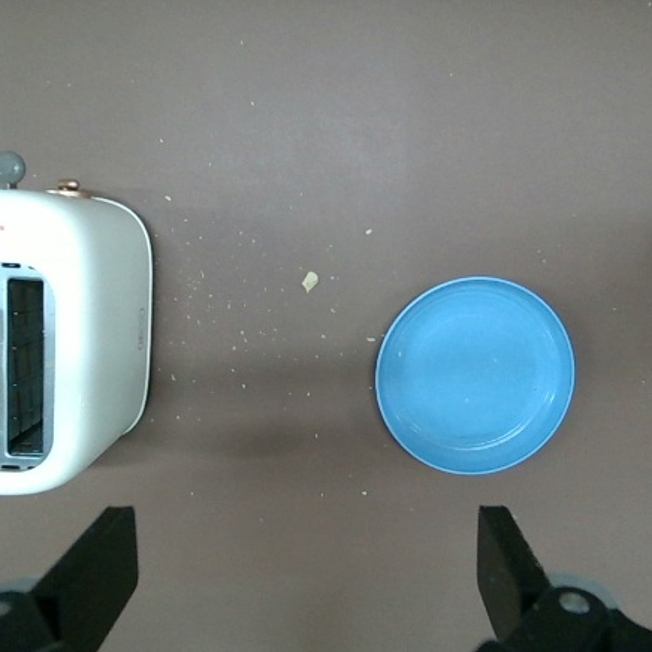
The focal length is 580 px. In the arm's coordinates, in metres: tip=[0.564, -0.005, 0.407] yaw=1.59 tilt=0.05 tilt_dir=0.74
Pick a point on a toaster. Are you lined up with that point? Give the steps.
Toaster: at (87, 337)
Going straight down, the gripper lands at: (320, 308)
Offset right in the picture ≈ -0.167 m
Offset up in the picture ≈ 0.007 m, after correcting for the viewing angle (in raw pixels, the point is below the landing spot)
Picture right, in the arm's axes = (cos(yaw), sin(yaw)) = (cos(1.59), sin(1.59)) = (-0.019, 1.000)
Picture up, in the arm's axes = (-sin(yaw), cos(yaw)) = (-1.000, -0.019)
Move = offset right * picture right + offset up * picture up = -0.167 * (-0.019, 1.000) + 0.007 * (-1.000, -0.019) = (-0.004, -0.167) m
Target = tip + move = (0.564, -0.005) + (-0.004, -0.167) = (0.560, -0.172) m
Length of the move = sqrt((-0.004)^2 + (-0.167)^2) = 0.167 m
Lined up (within 0.02 m)? 0.167 >= 0.02, so no
